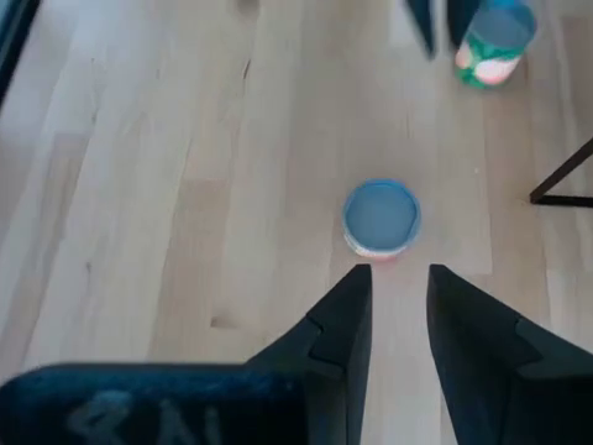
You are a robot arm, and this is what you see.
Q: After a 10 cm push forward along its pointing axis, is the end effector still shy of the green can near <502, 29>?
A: yes
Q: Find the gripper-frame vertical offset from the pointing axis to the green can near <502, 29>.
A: up 9.3 cm
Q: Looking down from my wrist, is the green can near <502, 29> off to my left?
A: no
